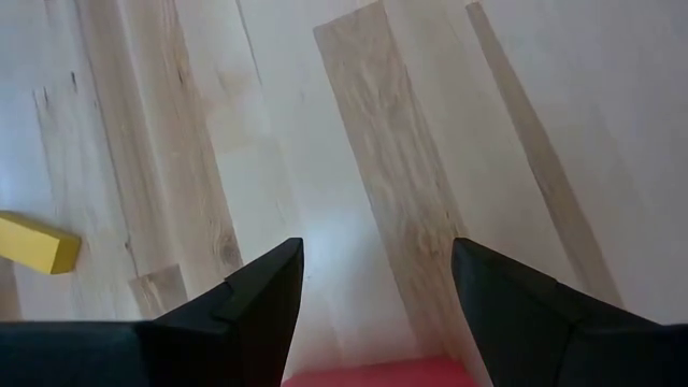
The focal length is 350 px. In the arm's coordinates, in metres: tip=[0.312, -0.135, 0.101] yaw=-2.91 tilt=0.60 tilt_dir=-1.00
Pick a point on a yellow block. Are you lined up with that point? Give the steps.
Yellow block: pixel (31, 242)
Spot straight below the gripper: (401, 263)
Gap right in the image ≈ -0.245 m
Gap up in the image ≈ 0.016 m
Image right, in the arm's axes = (cos(yaw), sin(yaw)) = (cos(-2.91), sin(-2.91)) = (-0.973, -0.230)
Image up, in the arm's axes = (-sin(yaw), cos(yaw)) = (0.230, -0.973)
Move = gap right * image right + gap up * image up = -0.245 * (-0.973, -0.230) + 0.016 * (0.230, -0.973) = (0.242, 0.041) m
Target = tip + move = (0.312, -0.135) + (0.242, 0.041) = (0.554, -0.094) m
Distance to move = sqrt(0.242^2 + 0.041^2) = 0.245 m
Lined up (within 0.02 m)? 0.245 >= 0.02, so no
